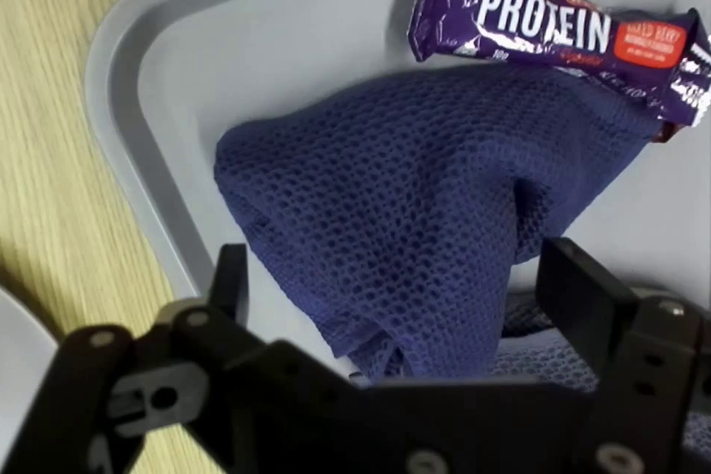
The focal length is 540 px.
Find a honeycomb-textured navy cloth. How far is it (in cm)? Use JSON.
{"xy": [400, 189], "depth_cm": 22.3}
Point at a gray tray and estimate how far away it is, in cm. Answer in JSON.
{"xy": [252, 30], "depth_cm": 24.0}
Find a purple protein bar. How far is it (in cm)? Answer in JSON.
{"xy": [489, 13], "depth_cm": 22.2}
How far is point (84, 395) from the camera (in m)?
0.089
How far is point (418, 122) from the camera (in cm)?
22.1
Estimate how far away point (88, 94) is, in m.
0.232
